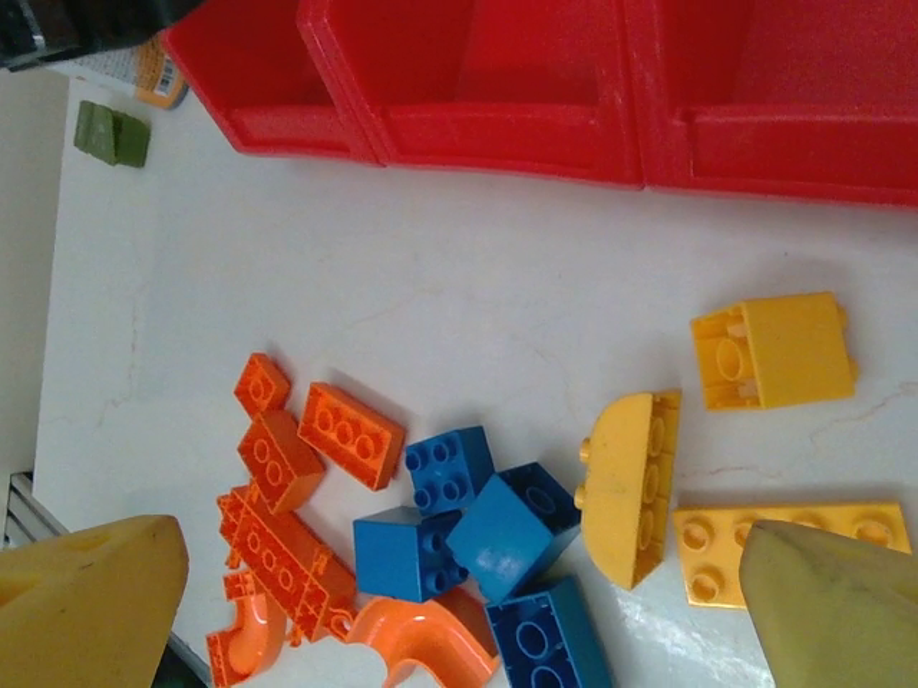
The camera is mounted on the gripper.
Tell me the actual length of the yellow block located at (628, 450). 0.061 m
What's the z-distance of the stray blue brick located at (451, 465) from the camera? 0.237 m
